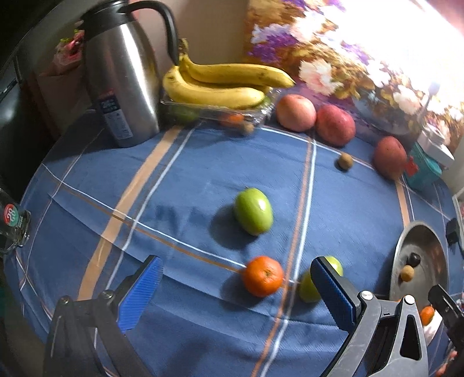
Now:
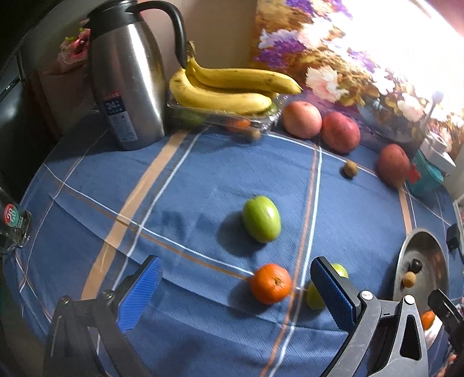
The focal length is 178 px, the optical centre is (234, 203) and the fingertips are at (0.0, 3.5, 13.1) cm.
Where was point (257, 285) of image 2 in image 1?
[249, 278]
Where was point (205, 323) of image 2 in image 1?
[197, 316]
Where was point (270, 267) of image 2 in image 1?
[262, 259]
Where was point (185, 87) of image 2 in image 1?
[178, 84]
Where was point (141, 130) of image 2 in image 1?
[135, 127]
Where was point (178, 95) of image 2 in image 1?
[172, 92]
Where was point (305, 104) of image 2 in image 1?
[298, 97]
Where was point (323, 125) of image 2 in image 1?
[317, 118]
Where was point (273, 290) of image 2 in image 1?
[263, 282]
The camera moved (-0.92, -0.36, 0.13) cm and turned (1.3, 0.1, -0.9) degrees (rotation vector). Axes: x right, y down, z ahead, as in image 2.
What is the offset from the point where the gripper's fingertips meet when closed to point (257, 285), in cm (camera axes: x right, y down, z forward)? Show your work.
In image 1: (249, 278)
Lens distortion: small
Corrected for the turn = (249, 278) rotated by (-1.3, -0.1, 0.9) degrees = (248, 283)
Shift in x = 248 - 257 = -9 px, too small to triangulate
Depth: about 14.7 cm
Right of the camera: about 2.1 cm
Down from the camera: about 7.3 cm
Offset = (right, down, depth) - fingertips = (2.1, 7.3, 14.7) - (0.0, 3.5, 13.1) = (2.1, 3.8, 1.6) cm
Is that point where the fingertips would close? no
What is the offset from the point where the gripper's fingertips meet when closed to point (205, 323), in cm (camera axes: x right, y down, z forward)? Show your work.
In image 1: (197, 316)
Lens distortion: significant, but it mostly cancels in the depth
Corrected for the turn = (197, 316) rotated by (-1.3, -0.1, 0.9) degrees = (194, 321)
Shift in x = 194 - 205 = -11 px
Pixels from centre = 194 - 234 = -40 px
Depth = (focal length * move right - pixels from centre * move ahead) / shift = (178 * (-0.92) - (-40) * 0.13) / (-11) = (-163.76 - (-5.2)) / (-11) = -158.56 / (-11) = 14.4 cm
Right of the camera: about -2.9 cm
Down from the camera: about 11.6 cm
Offset = (right, down, depth) - fingertips = (-2.9, 11.6, 14.4) - (0.0, 3.5, 13.1) = (-2.9, 8.1, 1.3) cm
Is that point where the fingertips would close? no
